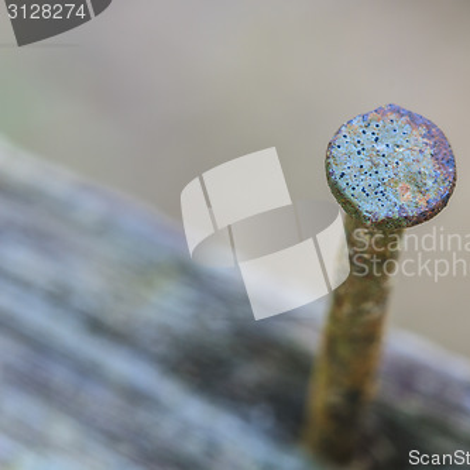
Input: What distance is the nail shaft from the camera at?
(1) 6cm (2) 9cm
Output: (2) 9cm
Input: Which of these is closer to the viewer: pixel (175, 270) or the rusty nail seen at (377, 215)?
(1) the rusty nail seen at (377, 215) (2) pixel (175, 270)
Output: (1) the rusty nail seen at (377, 215)
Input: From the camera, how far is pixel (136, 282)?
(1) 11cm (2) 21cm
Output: (1) 11cm
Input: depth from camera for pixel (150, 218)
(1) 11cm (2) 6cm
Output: (1) 11cm
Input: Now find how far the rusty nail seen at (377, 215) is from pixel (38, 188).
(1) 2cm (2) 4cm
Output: (2) 4cm
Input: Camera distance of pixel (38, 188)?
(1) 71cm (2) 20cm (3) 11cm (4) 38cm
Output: (3) 11cm
